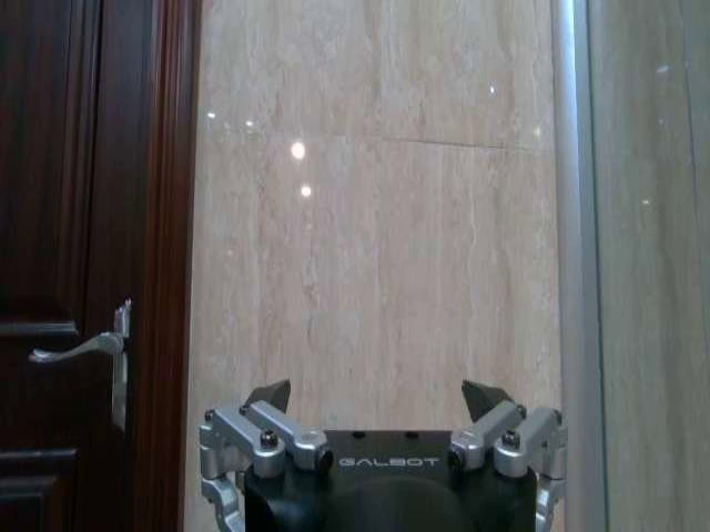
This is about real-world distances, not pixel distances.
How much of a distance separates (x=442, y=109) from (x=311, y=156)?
19.4cm

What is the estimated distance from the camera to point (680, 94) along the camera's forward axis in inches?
22.09

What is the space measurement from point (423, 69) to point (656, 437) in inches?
20.43

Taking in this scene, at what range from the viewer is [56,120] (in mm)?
542

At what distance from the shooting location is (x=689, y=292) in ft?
1.78

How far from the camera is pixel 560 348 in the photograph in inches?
20.17

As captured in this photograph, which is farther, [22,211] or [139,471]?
[22,211]

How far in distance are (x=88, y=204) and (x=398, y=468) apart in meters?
0.61

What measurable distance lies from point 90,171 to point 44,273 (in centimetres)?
13.1

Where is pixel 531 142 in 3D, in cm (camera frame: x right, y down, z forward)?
(24.9, -14.3, 53.1)

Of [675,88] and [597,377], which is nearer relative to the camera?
[597,377]

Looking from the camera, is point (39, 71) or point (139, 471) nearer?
point (139, 471)

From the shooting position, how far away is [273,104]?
488 mm

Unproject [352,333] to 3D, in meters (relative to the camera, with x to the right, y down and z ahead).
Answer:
(-0.012, 0.060, 0.483)

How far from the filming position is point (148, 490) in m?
0.42

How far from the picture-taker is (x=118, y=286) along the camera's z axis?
541 mm

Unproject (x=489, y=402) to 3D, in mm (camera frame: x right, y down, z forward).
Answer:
(60, 46, 169)

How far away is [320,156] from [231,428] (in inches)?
15.23

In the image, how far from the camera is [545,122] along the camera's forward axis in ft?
1.76

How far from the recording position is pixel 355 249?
0.49m

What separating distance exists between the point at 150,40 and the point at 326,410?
0.42 metres
